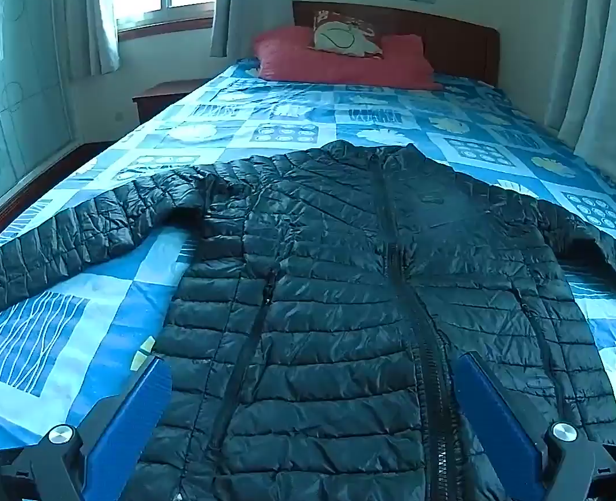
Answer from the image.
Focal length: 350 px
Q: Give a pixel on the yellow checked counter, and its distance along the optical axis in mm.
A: I don't see any yellow checked counter in this image.
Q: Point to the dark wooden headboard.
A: (453,34)
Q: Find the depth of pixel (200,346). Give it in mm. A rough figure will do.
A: Around 283 millimeters.
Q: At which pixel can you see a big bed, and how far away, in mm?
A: (39,336), 318 millimeters
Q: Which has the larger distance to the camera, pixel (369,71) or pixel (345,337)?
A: I think pixel (369,71).
